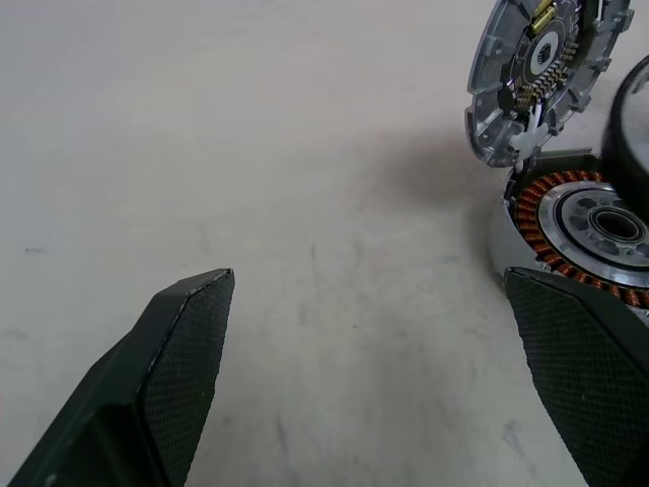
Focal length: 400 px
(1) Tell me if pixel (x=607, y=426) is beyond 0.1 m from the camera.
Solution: no
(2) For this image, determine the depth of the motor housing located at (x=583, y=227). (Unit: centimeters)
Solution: 16.2 cm
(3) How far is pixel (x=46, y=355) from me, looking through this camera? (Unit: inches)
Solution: 5.8 in
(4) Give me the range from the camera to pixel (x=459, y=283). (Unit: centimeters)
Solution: 17.4 cm
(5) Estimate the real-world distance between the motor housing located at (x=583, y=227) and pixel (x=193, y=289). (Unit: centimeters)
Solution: 15.7 cm
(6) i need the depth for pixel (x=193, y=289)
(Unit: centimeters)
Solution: 7.9 cm
